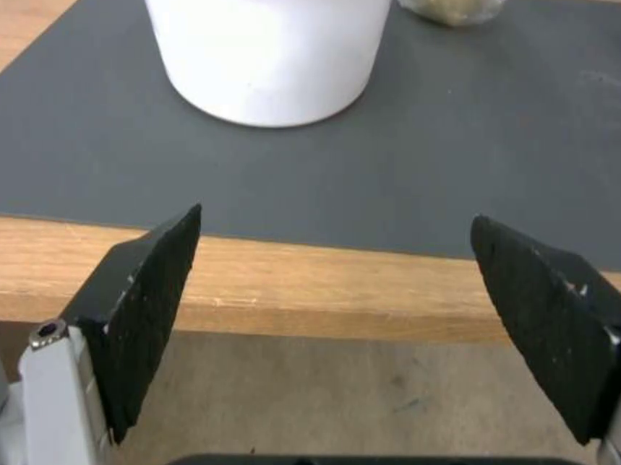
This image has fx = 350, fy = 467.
(1) does point 76,388 exceed 11 cm in distance from the camera
[A] No
[B] Yes
Solution: [A] No
(2) So how far away from us is point 222,203 in this picture?
[A] 78 cm
[B] 42 cm
[C] 23 cm
Solution: [C] 23 cm
(3) point 549,348 vs point 325,351, which is further away
[A] point 325,351
[B] point 549,348
Solution: [A] point 325,351
